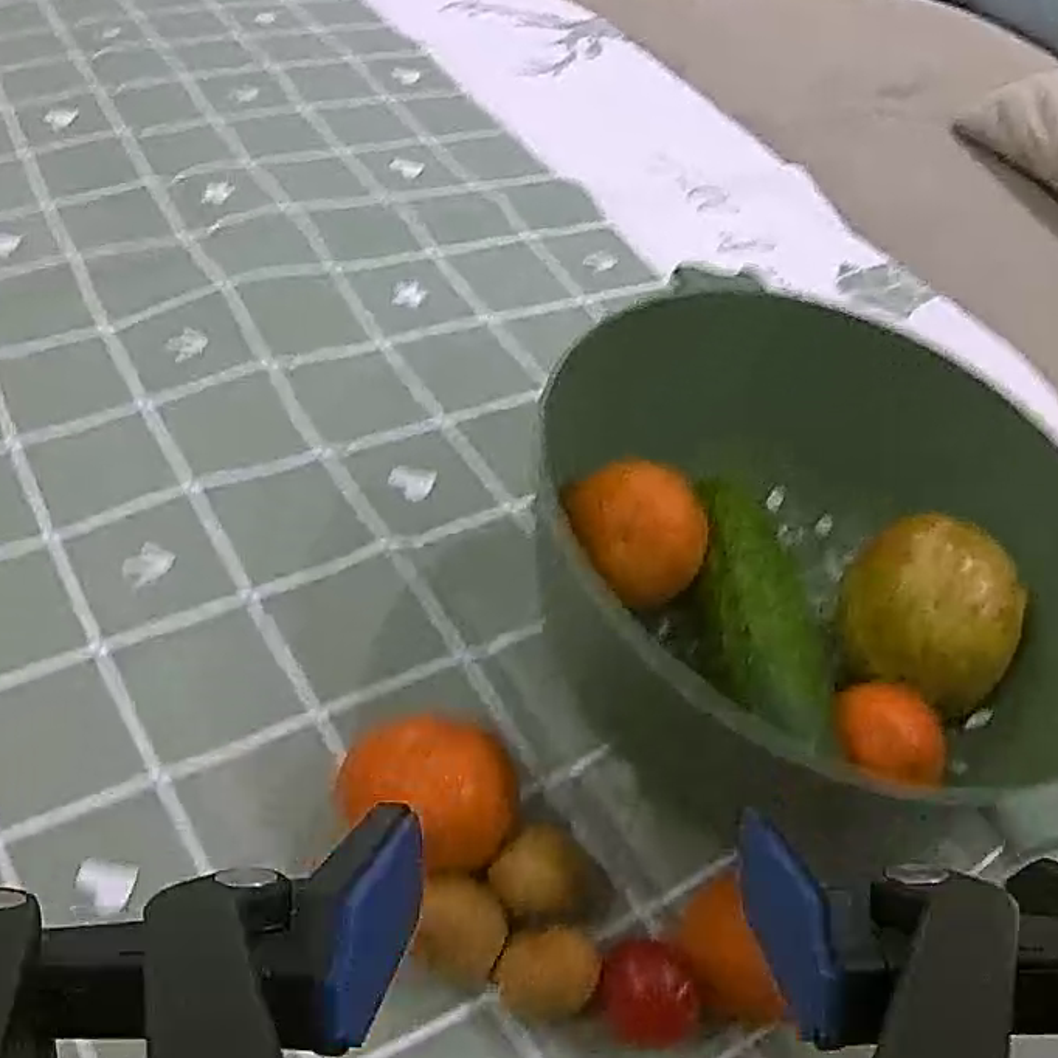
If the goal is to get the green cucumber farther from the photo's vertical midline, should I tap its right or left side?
left

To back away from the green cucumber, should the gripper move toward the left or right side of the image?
left

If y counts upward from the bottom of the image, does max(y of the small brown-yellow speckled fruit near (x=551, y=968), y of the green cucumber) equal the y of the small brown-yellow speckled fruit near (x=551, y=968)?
no

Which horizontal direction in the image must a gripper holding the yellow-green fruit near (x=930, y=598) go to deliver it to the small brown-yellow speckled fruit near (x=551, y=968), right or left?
left

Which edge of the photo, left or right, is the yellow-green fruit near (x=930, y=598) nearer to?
right

